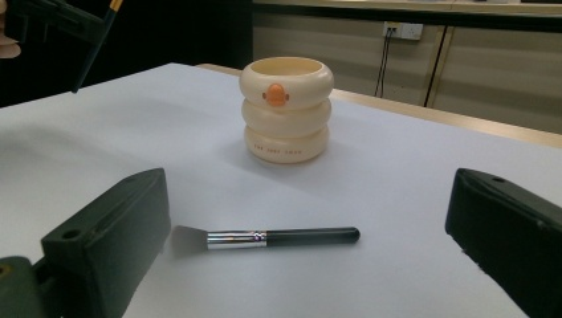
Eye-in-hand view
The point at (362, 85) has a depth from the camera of 157 cm.
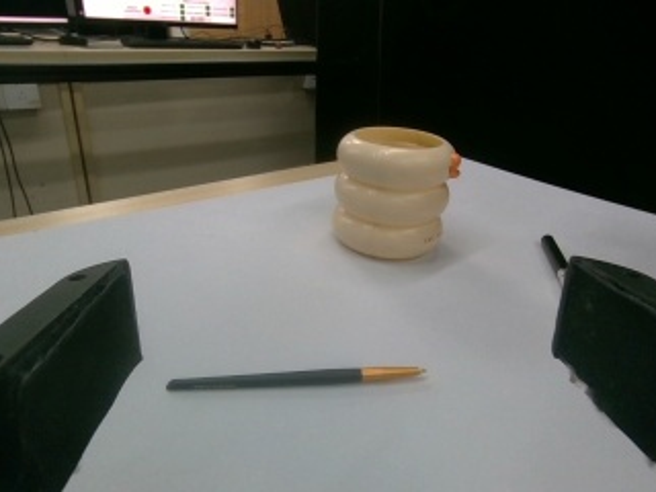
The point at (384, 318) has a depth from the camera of 32 cm.
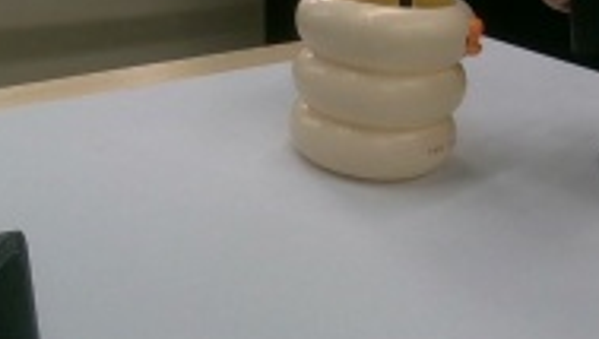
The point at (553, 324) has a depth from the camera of 29 cm.
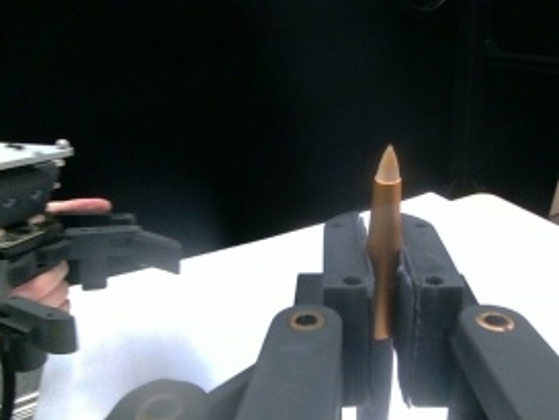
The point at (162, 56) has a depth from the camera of 116 cm.
